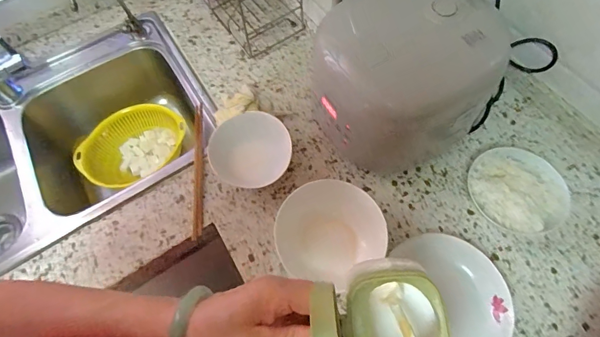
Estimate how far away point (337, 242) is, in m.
0.53
